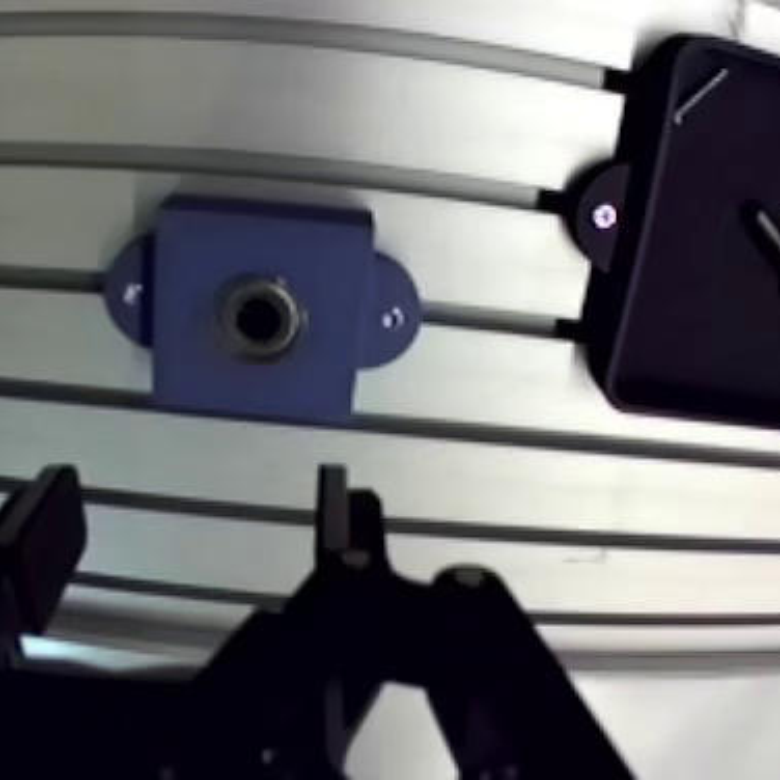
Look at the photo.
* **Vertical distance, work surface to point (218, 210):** 1.9 centimetres
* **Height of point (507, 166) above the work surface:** 0.0 centimetres
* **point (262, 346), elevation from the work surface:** 2.6 centimetres
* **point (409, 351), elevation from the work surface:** 0.0 centimetres
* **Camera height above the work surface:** 28.6 centimetres
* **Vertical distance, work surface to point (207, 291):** 2.4 centimetres
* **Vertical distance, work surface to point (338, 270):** 2.5 centimetres
